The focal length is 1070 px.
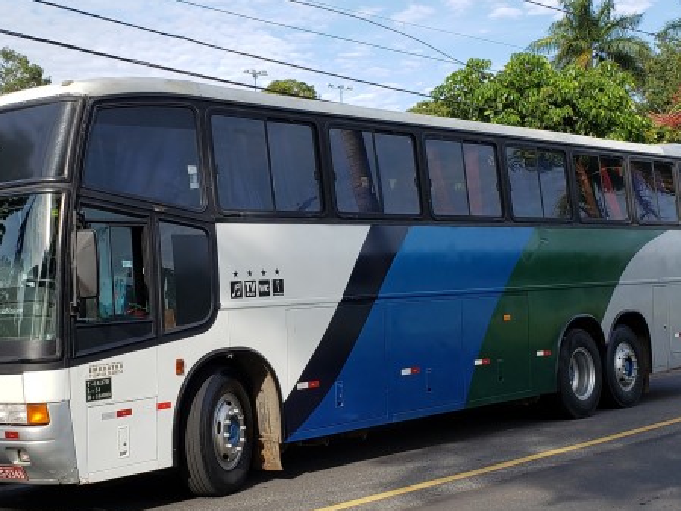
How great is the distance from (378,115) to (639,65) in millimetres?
37839

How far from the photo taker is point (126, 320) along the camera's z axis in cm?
837

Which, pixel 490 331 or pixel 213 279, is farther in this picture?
pixel 490 331

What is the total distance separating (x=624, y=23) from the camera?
45.4 metres

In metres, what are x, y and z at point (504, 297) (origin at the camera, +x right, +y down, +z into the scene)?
(1.92, 0.50, 12.74)

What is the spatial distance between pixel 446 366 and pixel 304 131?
3.13 metres

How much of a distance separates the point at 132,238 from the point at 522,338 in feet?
19.7

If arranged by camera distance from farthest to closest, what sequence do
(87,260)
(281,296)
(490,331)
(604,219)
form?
(604,219) > (490,331) > (281,296) > (87,260)

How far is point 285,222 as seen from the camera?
9.98 meters

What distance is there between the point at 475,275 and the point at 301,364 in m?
3.09

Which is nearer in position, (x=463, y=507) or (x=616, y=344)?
(x=463, y=507)

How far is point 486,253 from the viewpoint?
1246cm

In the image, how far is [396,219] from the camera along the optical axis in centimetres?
1126

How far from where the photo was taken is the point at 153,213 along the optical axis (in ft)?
28.6

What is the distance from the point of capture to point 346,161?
426 inches

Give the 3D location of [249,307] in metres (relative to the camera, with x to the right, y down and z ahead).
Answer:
(-0.80, 0.46, 9.47)

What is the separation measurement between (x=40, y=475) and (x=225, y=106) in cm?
368

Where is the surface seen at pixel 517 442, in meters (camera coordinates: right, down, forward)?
(1.95, 2.05, 12.00)

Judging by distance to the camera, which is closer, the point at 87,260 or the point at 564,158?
the point at 87,260

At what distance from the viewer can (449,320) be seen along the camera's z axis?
11.8 metres

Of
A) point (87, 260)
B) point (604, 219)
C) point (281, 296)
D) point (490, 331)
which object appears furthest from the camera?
point (604, 219)

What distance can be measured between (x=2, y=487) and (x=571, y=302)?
7.41 m

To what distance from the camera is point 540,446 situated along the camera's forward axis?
11558 millimetres
